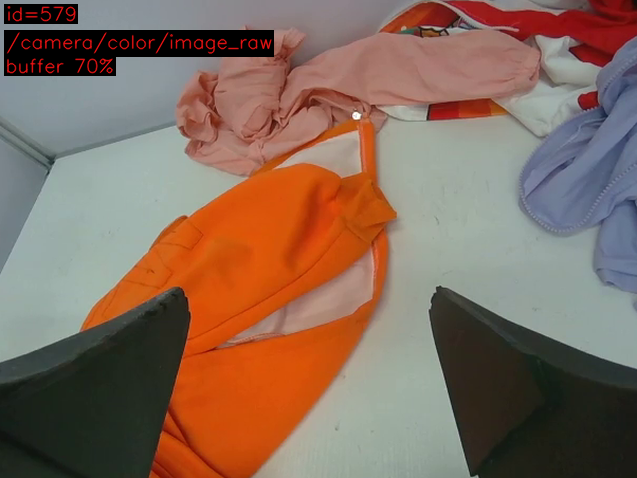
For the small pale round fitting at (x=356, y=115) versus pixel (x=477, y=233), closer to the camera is pixel (x=477, y=233).
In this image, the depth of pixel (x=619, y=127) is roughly 0.382 m.
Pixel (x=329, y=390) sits 0.426 m from the camera.
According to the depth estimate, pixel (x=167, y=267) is 0.478 m from the camera.
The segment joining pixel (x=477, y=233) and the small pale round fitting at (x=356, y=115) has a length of 0.235 m.
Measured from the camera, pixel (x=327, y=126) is 0.572 m away.
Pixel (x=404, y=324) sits 0.431 m from the camera.
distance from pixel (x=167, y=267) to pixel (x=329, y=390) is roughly 0.232 m
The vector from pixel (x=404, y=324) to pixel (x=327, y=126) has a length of 0.293 m.
